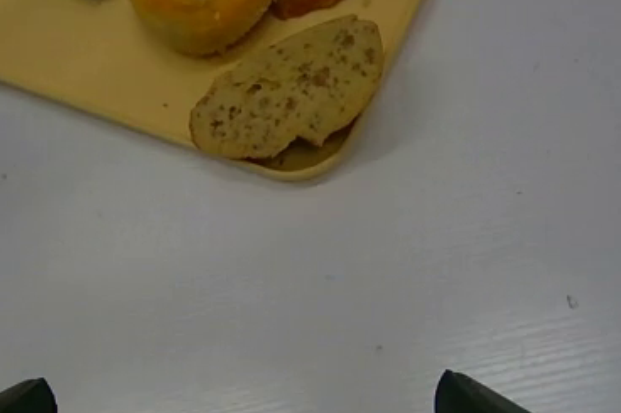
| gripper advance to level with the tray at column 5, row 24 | 34.1 cm. |
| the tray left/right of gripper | Left. |
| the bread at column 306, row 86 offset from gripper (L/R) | Right: 2.6 cm. |
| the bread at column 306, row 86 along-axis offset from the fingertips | 21.3 cm. |
